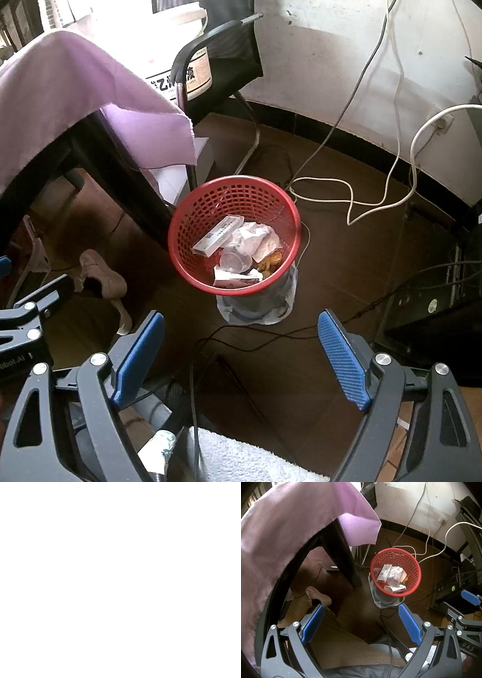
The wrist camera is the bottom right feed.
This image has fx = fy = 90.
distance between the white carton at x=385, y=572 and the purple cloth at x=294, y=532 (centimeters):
35.9
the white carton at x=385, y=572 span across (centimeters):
4.2
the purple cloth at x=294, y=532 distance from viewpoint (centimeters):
9.6
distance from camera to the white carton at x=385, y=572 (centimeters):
39.1
